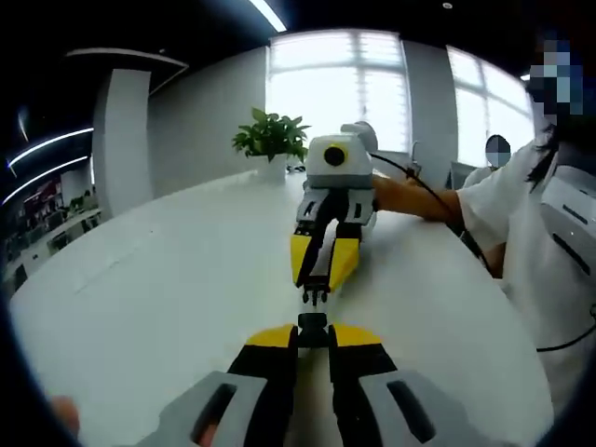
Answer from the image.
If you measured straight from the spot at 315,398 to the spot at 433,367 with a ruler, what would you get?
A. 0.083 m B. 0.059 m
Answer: A.
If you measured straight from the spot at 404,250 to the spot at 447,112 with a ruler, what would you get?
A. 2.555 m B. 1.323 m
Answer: A.
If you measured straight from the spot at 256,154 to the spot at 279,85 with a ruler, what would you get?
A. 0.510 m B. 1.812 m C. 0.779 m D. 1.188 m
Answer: B.
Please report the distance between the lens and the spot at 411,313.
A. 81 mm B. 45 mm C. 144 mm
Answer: C.
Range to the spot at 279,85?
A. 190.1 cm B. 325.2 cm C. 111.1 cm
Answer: A.
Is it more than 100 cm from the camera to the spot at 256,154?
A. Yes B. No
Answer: B.
